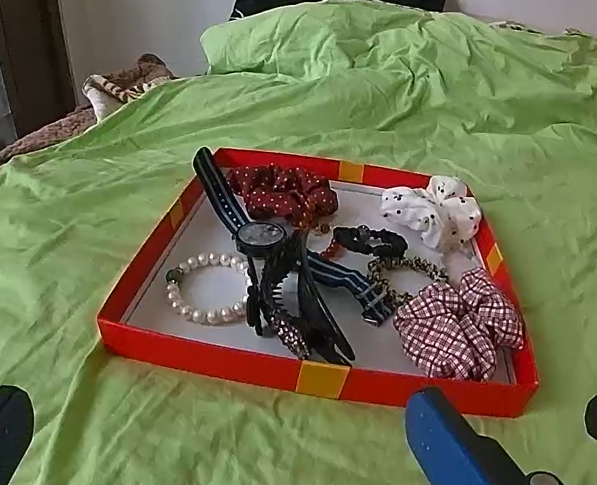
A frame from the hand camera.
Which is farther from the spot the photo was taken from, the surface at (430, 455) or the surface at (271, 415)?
the surface at (271, 415)
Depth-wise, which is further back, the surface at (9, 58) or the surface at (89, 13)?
the surface at (89, 13)
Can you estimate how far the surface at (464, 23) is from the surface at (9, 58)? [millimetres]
1015 millimeters
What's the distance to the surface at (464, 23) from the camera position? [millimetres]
656 millimeters
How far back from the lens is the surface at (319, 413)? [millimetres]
228 millimeters
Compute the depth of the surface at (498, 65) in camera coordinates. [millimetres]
631 millimeters
